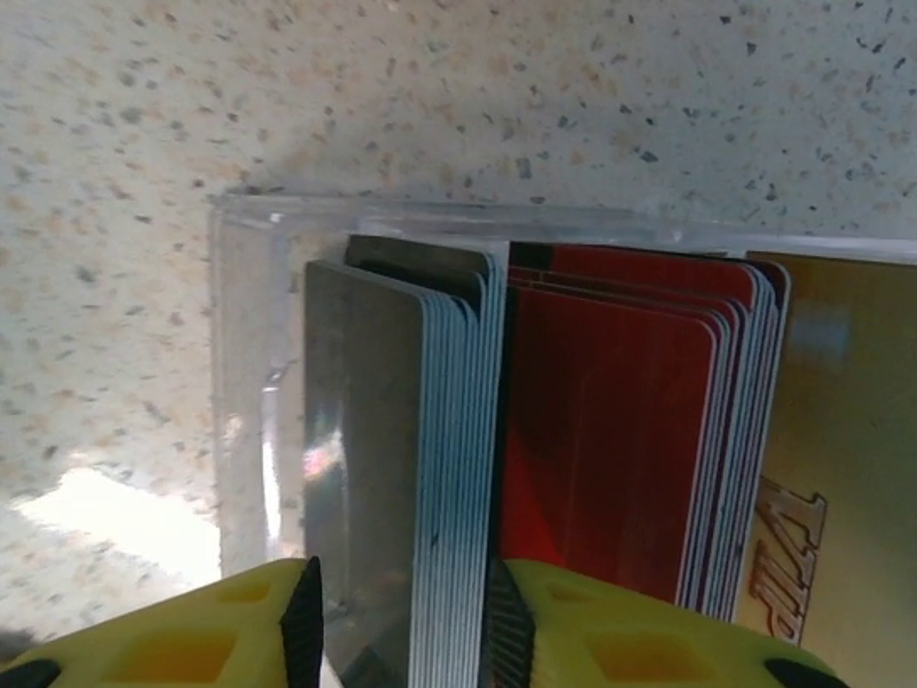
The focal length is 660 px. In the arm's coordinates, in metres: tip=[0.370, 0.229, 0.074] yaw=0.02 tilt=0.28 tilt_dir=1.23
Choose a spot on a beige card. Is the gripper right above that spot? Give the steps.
Beige card: pixel (850, 457)
Going straight down, the gripper lands at: (401, 566)
Offset right in the picture ≈ 0.065 m
Offset up in the picture ≈ 0.017 m
Picture right, in the arm's axes = (cos(yaw), sin(yaw)) = (cos(0.02), sin(0.02)) = (1.000, 0.020)
Picture up, in the arm's axes = (-sin(yaw), cos(yaw)) = (-0.020, 1.000)
Move = offset right × picture right + offset up × picture up = 0.065 × (1.000, 0.020) + 0.017 × (-0.020, 1.000) = (0.065, 0.018) m
New position = tip + move = (0.370, 0.229) + (0.065, 0.018) = (0.435, 0.247) m
Distance to move = √(0.065² + 0.018²) = 0.067 m
Lined up (within 0.02 m)? 0.067 ≥ 0.02, so no
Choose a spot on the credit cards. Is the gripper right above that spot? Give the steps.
Credit cards: pixel (445, 407)
Going straight down, the gripper lands at: (401, 566)
Offset right in the picture ≈ 0.006 m
Offset up in the picture ≈ 0.025 m
Picture right, in the arm's axes = (cos(yaw), sin(yaw)) = (cos(0.02), sin(0.02)) = (1.000, 0.020)
Picture up, in the arm's axes = (-sin(yaw), cos(yaw)) = (-0.020, 1.000)
Move = offset right × picture right + offset up × picture up = 0.006 × (1.000, 0.020) + 0.025 × (-0.020, 1.000) = (0.005, 0.025) m
New position = tip + move = (0.370, 0.229) + (0.005, 0.025) = (0.375, 0.254) m
Distance to move = √(0.005² + 0.025²) = 0.025 m
Lined up (within 0.02 m)? 0.025 ≥ 0.02, so no
